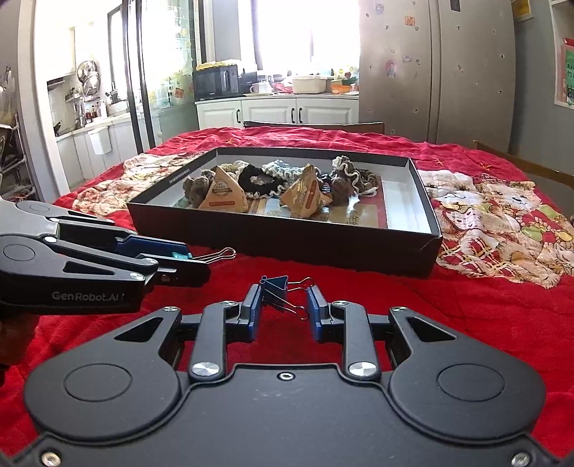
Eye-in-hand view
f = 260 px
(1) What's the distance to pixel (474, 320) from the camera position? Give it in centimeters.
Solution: 15.2 cm.
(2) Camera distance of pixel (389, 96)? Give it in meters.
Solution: 1.212 m.
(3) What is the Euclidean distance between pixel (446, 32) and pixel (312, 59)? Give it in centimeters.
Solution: 125.9 cm.
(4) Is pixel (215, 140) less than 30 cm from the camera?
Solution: No.
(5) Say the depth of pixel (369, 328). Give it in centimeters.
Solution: 7.6 cm.
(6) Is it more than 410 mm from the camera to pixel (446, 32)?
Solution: Yes.
